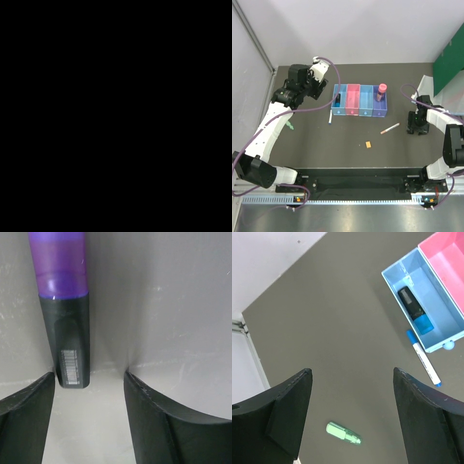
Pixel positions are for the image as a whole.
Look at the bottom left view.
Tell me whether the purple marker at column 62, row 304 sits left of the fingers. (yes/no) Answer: yes
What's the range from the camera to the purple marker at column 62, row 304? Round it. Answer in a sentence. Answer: The depth at the purple marker at column 62, row 304 is 4 in.
